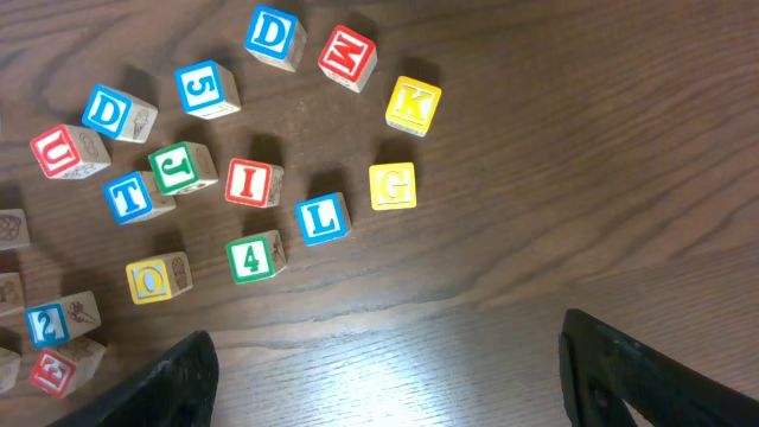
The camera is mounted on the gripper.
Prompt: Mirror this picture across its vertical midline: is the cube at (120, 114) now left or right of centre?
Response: right

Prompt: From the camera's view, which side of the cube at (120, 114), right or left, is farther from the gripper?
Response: left

